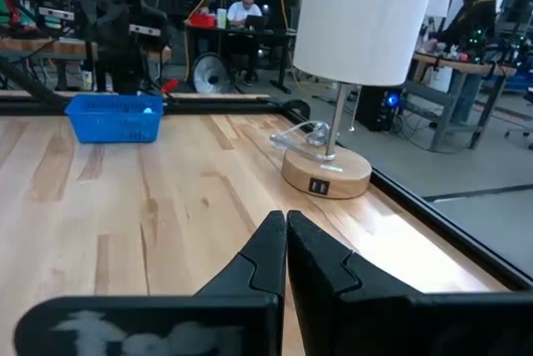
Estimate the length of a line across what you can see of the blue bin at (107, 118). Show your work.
True span ≈ 13.7 cm
Edge pixels: (70, 118), (160, 118)
Apparent span = 160 − 70 = 90 px
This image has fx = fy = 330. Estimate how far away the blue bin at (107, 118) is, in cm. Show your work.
Distance = focal length × true span ÷ apparent span = 330 × 13.7 ÷ 90 = 50.2 cm
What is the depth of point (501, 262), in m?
0.348
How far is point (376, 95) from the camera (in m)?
3.356
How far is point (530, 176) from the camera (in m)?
2.841
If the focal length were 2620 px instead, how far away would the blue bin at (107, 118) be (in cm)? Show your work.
Distance = focal length × true span ÷ apparent span = 2620 × 13.7 ÷ 90 = 398.8 cm
